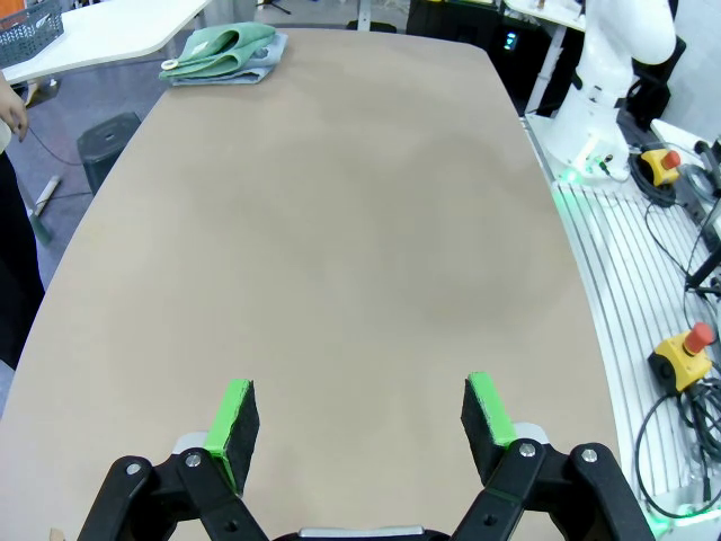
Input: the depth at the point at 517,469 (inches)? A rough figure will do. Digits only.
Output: 3
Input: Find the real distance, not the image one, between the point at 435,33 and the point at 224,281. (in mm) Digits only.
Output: 1693
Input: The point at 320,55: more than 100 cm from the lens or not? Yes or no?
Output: no
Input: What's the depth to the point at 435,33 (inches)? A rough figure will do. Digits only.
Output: 62
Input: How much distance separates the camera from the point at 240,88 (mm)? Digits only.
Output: 597
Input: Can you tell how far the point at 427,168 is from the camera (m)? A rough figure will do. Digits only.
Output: 0.50
